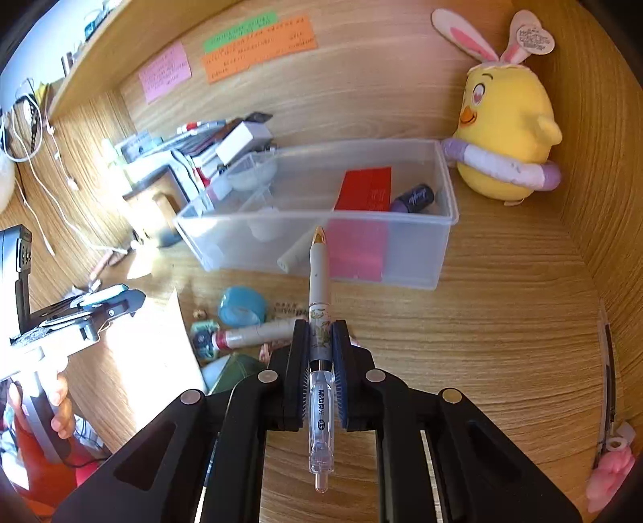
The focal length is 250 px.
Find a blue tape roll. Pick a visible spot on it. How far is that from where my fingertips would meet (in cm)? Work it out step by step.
Where the fingertips would meet: at (319, 336), depth: about 12.9 cm
Blue tape roll: at (242, 307), depth: about 18.3 cm
Ahead = object depth - fingertip depth = 18.3 - 12.9 = 5.4 cm
Right of the fingertips: about -5.9 cm
Down from the fingertips: about -0.6 cm
Distance = sqrt(ahead^2 + right^2 + down^2) = sqrt(5.4^2 + (-5.9)^2 + (-0.6)^2) = 8.0 cm
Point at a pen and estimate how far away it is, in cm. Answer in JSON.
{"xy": [320, 380], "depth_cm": 9.7}
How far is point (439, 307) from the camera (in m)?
0.177
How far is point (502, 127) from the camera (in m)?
0.165
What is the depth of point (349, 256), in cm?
19.2
